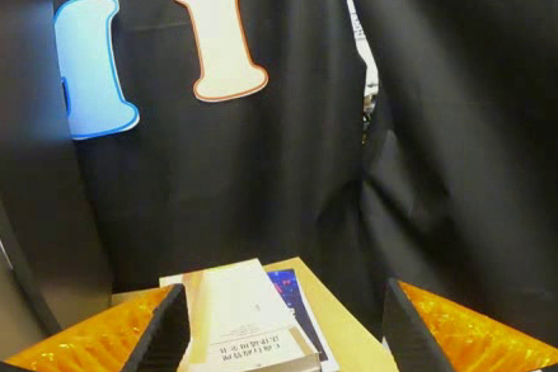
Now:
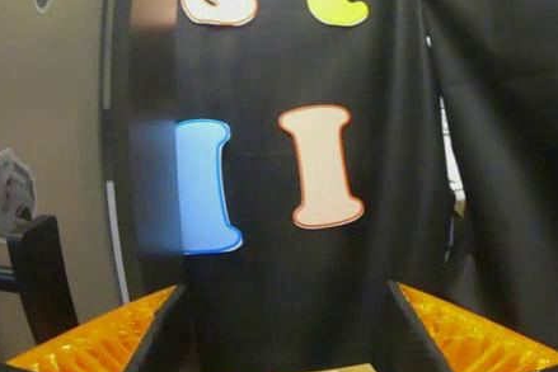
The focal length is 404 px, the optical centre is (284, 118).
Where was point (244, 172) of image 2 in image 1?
[137, 45]
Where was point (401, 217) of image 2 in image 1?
[310, 88]
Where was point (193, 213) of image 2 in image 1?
[82, 92]
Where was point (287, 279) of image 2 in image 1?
[191, 157]
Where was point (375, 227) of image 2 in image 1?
[284, 101]
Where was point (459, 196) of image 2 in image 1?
[368, 59]
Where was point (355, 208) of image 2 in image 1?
[259, 78]
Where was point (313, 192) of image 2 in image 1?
[212, 63]
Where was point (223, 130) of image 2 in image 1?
[112, 3]
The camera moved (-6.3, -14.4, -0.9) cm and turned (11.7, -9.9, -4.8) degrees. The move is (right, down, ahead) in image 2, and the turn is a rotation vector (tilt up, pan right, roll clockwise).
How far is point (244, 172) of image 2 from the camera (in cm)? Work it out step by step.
In image 1: (137, 45)
Lens distortion: too large to triangulate
Depth ≈ 83.4 cm
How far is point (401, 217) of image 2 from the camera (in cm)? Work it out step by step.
In image 1: (310, 88)
Lens distortion: too large to triangulate
Depth ≈ 92.2 cm
